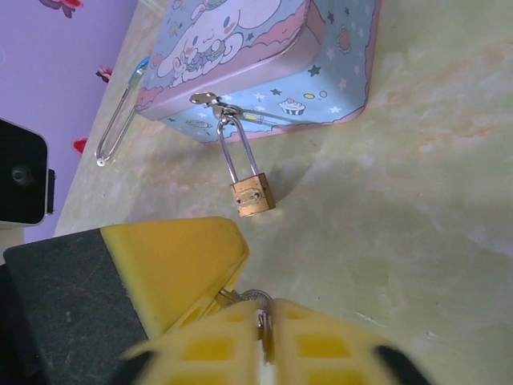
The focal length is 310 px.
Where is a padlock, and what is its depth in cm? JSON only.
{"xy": [252, 192], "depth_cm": 21.7}
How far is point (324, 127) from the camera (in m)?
0.215
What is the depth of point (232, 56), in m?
0.180
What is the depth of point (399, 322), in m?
0.147
